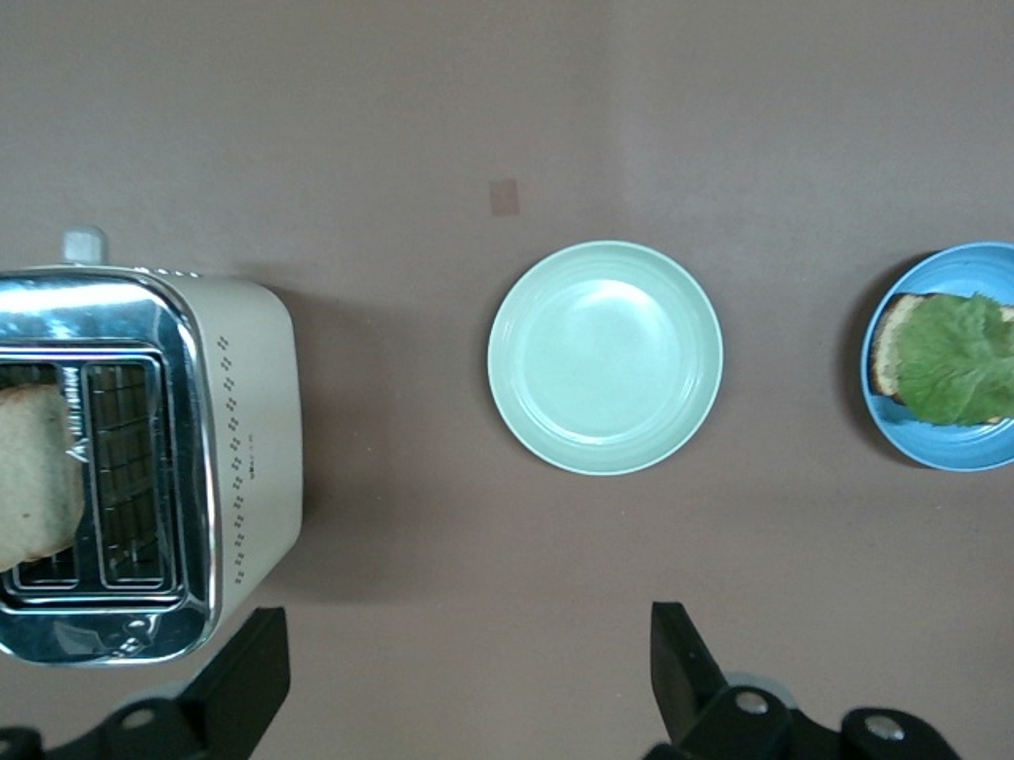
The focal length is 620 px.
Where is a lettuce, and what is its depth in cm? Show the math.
Pixel: (956, 341)
Endpoints: (955, 296), (955, 423)
Size in pixels = 423 - 296 = 127 px
True size ~ 10.6 cm
Depth = focal length * true size / size in pixels = 620 * 10.6 / 127 = 51.7 cm
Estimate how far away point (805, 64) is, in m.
0.514
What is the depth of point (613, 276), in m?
0.522
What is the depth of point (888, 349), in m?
0.520
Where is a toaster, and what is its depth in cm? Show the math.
Pixel: (170, 363)
Endpoints: (151, 269), (151, 661)
Size in pixels = 661 - 269 = 392 px
True size ~ 24.3 cm
Depth = focal length * true size / size in pixels = 620 * 24.3 / 392 = 38.4 cm
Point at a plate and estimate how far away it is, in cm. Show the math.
Pixel: (604, 363)
Endpoints: (488, 357), (721, 357)
Size in pixels = 721 - 488 = 233 px
True size ~ 20.0 cm
Depth = focal length * true size / size in pixels = 620 * 20.0 / 233 = 53.2 cm
